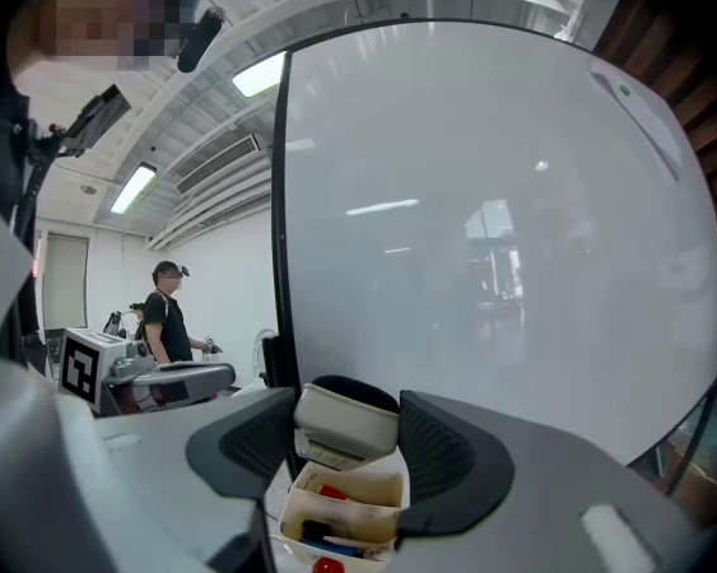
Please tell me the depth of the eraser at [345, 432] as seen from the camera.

7.3 centimeters

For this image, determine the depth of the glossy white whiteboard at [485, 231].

17.0 centimeters

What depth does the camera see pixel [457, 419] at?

5.4 centimeters

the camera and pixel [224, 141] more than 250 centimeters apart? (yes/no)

No

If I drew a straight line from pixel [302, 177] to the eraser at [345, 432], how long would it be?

24.9 centimeters

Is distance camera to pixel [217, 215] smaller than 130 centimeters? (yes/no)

No

